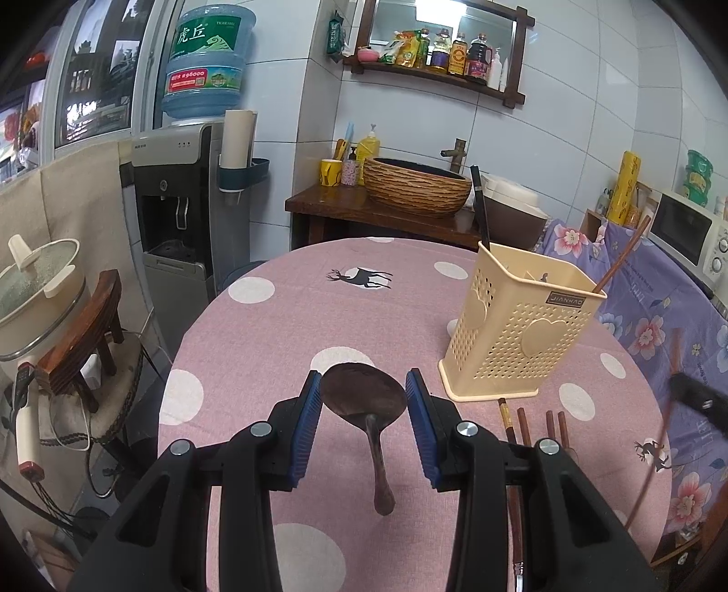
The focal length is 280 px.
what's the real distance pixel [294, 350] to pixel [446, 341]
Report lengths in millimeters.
About 196 mm, straight-line.
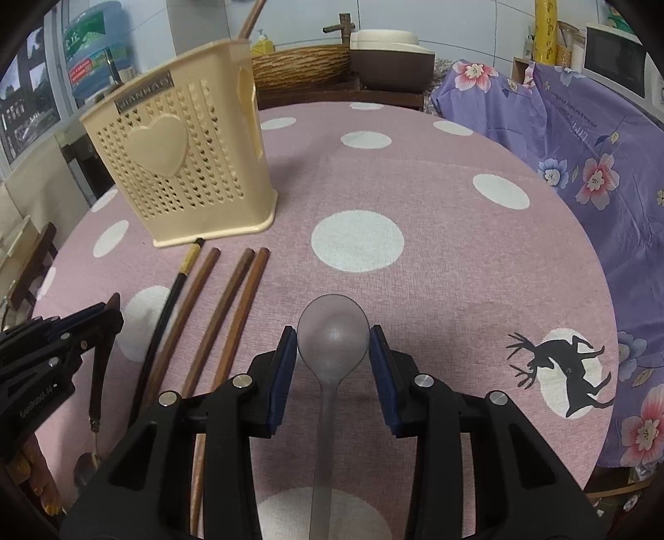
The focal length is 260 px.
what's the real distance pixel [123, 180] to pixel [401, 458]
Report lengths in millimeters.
About 277 mm, straight-line.
